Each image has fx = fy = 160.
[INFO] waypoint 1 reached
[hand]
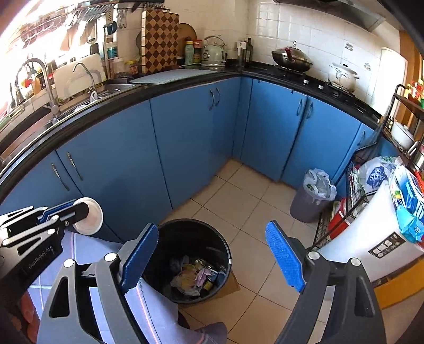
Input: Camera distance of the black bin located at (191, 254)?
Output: Roughly 53.0 centimetres from the viewpoint.
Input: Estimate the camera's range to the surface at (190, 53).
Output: 101.4 centimetres or so.
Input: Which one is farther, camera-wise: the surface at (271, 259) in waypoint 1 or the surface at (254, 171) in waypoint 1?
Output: The surface at (254, 171) in waypoint 1, I'd say.
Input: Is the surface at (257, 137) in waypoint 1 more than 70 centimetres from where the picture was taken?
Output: yes
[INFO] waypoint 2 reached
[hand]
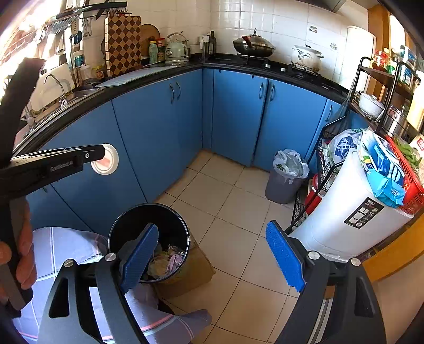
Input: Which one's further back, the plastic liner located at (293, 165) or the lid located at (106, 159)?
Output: The plastic liner, by depth.
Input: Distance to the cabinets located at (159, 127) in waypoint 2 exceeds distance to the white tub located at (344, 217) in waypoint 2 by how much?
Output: The cabinets located at (159, 127) in waypoint 2 sits 42.9 centimetres further back.
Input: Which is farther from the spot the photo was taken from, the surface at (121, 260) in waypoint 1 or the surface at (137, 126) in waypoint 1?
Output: Looks like the surface at (137, 126) in waypoint 1.
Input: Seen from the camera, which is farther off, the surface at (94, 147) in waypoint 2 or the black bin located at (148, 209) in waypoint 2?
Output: The black bin located at (148, 209) in waypoint 2 is more distant.
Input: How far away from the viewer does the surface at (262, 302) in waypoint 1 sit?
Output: 64.9 centimetres, roughly.
